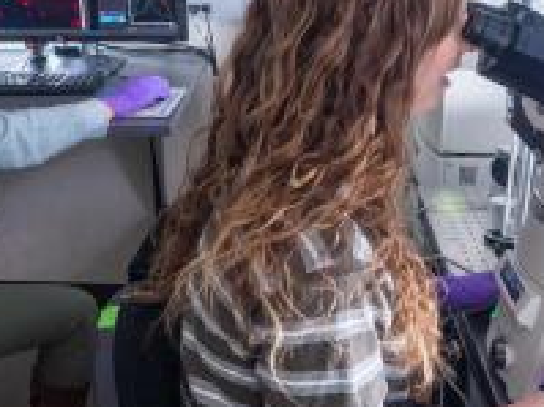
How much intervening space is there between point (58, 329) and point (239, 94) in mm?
881

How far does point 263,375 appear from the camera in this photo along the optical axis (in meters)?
0.71

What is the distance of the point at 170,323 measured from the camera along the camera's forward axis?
758mm

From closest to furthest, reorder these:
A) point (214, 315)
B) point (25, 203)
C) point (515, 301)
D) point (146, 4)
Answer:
point (214, 315) → point (515, 301) → point (146, 4) → point (25, 203)

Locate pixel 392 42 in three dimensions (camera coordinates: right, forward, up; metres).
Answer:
(0.11, 0.76, 0.15)

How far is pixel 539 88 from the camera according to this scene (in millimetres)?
889

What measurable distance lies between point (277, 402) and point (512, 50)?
1.46 feet

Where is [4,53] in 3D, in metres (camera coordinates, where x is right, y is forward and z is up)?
(-0.74, 2.14, 0.42)

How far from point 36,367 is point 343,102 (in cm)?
107

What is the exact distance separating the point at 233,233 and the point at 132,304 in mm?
133

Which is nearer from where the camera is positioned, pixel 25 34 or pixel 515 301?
pixel 515 301

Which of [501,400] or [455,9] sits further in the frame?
[501,400]

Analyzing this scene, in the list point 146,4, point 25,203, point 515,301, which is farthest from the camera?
point 25,203

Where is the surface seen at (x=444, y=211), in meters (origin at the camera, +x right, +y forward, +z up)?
(0.33, 1.55, -0.01)

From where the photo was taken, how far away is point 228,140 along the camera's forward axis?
2.67ft

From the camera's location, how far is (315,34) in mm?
754

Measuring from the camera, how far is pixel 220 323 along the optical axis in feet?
2.36

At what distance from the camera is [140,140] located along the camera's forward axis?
2.35m

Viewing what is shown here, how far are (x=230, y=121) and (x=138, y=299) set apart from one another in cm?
20

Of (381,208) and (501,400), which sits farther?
(501,400)

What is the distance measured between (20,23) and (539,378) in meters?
1.50

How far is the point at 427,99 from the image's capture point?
836 millimetres

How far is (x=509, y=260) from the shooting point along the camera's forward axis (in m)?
1.07
